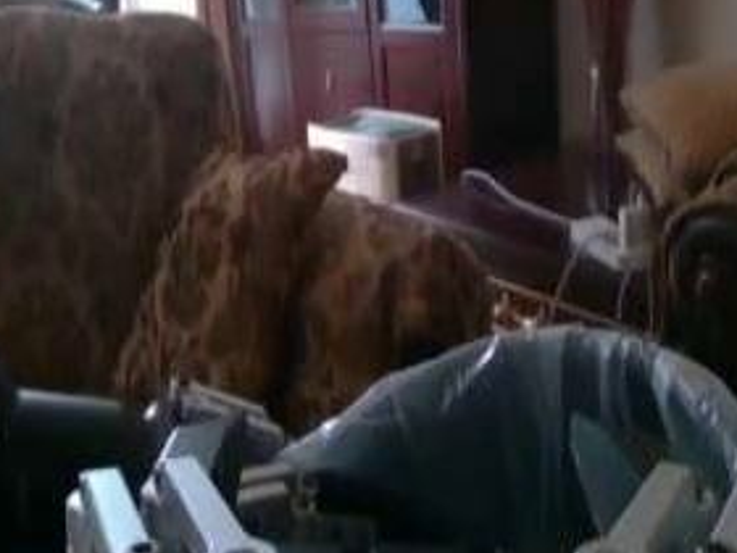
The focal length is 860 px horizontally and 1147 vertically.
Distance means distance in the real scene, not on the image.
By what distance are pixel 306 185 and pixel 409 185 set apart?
106.7 centimetres

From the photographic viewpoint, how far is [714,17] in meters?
2.450

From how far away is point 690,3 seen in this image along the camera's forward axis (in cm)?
250.4

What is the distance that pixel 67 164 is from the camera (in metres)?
1.731

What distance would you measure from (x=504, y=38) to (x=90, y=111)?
4.902 feet

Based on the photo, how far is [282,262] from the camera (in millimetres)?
1536

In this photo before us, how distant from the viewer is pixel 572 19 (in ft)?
9.407

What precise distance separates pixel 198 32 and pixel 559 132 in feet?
5.095

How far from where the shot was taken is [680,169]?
1.904 m

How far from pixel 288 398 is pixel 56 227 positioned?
1.861ft

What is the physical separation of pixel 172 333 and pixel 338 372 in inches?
13.64

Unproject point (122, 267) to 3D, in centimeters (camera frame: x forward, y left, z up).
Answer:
(178.9, 51.4, 1.8)

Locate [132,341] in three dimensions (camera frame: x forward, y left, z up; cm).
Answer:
(171.4, 46.8, -9.2)

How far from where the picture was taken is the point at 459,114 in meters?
2.768

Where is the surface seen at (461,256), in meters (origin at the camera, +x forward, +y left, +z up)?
(1.564, -0.171, 0.031)

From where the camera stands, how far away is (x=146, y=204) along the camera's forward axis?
5.970 feet

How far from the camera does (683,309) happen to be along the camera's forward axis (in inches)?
62.88

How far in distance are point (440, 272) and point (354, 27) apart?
177.2 centimetres
